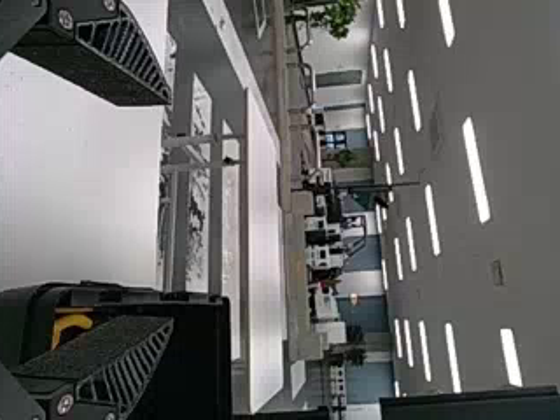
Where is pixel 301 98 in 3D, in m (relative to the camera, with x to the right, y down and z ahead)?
(0.455, -2.247, 7.664)

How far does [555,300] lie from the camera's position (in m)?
2.879

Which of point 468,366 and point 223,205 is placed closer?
point 223,205

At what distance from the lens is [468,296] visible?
16.079ft

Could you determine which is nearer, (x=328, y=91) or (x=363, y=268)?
(x=328, y=91)

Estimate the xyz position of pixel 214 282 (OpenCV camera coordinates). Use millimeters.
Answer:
(-518, 583, 3101)

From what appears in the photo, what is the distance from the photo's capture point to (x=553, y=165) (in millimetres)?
2750

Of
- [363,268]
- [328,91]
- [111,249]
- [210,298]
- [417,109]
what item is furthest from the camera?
[363,268]

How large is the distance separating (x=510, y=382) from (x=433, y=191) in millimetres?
3199

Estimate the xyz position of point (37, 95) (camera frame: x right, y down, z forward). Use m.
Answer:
(-0.270, -0.129, 0.445)

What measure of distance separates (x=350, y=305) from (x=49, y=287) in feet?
34.596

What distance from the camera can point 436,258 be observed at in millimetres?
6249

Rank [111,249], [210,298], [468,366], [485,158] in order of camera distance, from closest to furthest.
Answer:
[210,298] → [111,249] → [485,158] → [468,366]

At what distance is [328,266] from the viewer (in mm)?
9298

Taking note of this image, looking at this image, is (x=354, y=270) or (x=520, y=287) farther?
(x=354, y=270)

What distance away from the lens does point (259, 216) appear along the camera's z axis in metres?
1.534

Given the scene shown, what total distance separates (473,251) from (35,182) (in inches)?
197.93

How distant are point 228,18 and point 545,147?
3378mm

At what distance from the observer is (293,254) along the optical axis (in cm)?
715.8

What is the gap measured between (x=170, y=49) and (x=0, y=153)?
2505mm

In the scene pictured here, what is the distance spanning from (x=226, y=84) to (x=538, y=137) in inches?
113.44

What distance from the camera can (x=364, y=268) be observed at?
33.342ft

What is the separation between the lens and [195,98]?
9.822 feet
